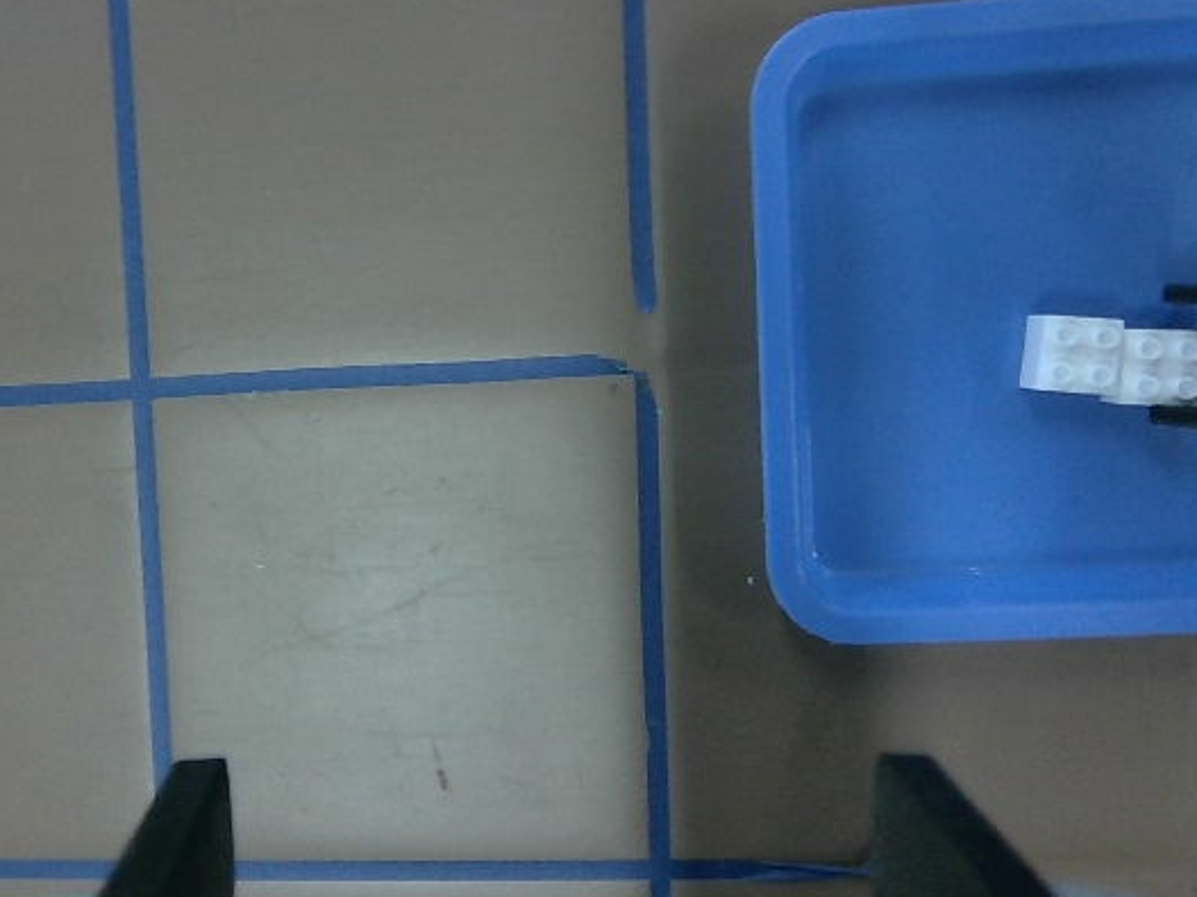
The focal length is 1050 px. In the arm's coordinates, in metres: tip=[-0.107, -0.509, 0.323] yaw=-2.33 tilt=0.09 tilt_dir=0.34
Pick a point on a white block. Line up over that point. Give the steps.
White block: pixel (1073, 353)
Going straight down, the gripper lands at: (563, 468)
Error right in the picture ≈ 0.216 m
Error up in the picture ≈ 0.053 m
Picture right, in the arm's axes = (cos(yaw), sin(yaw)) = (cos(-2.33), sin(-2.33)) = (-0.688, -0.725)
Picture up, in the arm's axes = (-sin(yaw), cos(yaw)) = (0.725, -0.688)
Move = error right × picture right + error up × picture up = 0.216 × (-0.688, -0.725) + 0.053 × (0.725, -0.688) = (-0.110, -0.193) m
Target = tip + move = (-0.107, -0.509) + (-0.110, -0.193) = (-0.217, -0.702) m
Length of the move = √((-0.110)² + (-0.193)²) = 0.222 m
Lined up before moving (within 0.02 m)? 0.222 ≥ 0.02, so no
